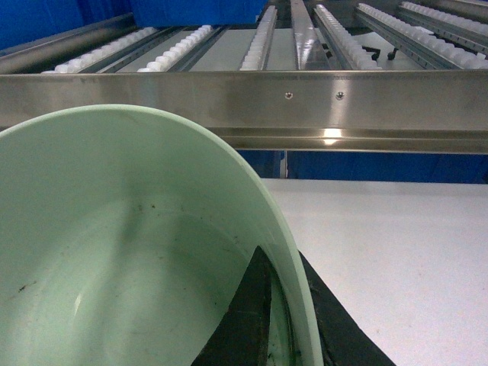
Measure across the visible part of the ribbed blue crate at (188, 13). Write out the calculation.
Physical size ≈ 32.3 cm
Edge pixels: (133, 13), (259, 13)
Apparent size = 259 - 133 = 126 px
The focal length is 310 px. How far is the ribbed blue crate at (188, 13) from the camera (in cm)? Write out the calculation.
Depth = focal length × physical size / apparent size = 310 × 32.3 / 126 = 79.5 cm
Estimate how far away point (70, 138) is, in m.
0.095
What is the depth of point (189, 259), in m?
0.114
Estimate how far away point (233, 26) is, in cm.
79.9
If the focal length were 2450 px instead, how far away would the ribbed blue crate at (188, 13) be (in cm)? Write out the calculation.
Depth = focal length × physical size / apparent size = 2450 × 32.3 / 126 = 628.1 cm
